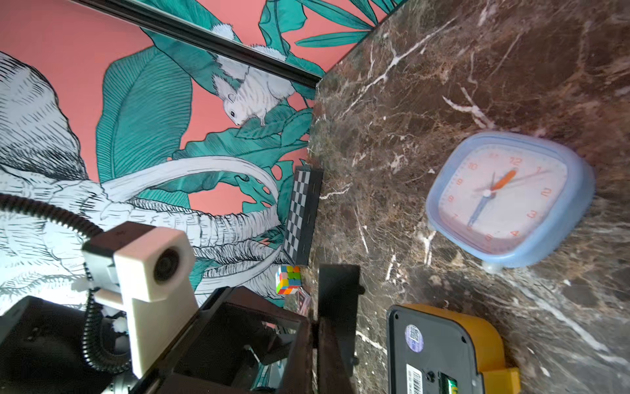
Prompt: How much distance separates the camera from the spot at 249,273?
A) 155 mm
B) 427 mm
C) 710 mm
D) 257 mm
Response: C

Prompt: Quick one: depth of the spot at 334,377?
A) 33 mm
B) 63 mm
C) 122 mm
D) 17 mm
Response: B

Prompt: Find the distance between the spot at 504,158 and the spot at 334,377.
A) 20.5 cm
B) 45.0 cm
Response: A

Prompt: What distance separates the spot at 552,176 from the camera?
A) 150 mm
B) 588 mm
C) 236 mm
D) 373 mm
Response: A

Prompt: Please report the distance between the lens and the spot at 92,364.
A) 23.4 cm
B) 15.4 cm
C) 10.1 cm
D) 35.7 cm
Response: B

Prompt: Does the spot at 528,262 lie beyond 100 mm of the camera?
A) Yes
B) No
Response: A

